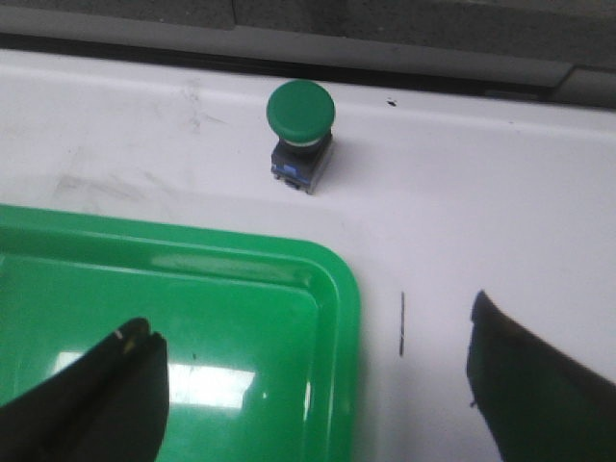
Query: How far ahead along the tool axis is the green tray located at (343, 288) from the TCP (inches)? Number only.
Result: 6
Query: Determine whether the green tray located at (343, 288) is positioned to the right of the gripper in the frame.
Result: yes
